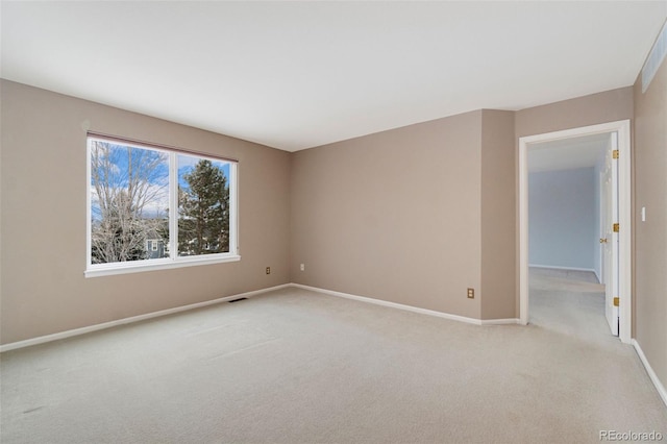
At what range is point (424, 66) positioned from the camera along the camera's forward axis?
252cm

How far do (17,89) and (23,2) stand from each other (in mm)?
1513

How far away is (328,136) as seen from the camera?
459 cm

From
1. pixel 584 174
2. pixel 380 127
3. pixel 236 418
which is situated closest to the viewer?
pixel 236 418

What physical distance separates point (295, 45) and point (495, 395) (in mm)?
2855

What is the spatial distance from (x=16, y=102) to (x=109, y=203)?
1.20m

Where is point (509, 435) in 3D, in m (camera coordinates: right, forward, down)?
(0.97, 1.64, 1.18)

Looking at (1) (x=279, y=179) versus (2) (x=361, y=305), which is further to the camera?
(1) (x=279, y=179)

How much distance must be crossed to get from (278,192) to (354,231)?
1.64 meters

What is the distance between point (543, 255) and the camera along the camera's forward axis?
781 cm

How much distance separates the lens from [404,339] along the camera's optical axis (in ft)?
9.87

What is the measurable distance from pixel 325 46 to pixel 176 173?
2.83 meters

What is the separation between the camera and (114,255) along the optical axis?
139 inches

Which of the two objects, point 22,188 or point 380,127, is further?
point 380,127

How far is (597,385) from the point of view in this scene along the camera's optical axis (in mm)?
2148

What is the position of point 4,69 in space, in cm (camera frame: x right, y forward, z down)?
(-284, 257, -132)

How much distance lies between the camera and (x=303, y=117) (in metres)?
3.73

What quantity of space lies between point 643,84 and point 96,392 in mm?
4864

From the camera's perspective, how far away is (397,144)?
13.6ft

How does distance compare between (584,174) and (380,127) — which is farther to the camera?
(584,174)

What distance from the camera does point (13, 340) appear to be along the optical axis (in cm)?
277

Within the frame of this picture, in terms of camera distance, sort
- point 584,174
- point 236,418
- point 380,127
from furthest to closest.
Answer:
point 584,174
point 380,127
point 236,418

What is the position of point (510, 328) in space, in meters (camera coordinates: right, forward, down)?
(1.95, 3.28, 1.18)
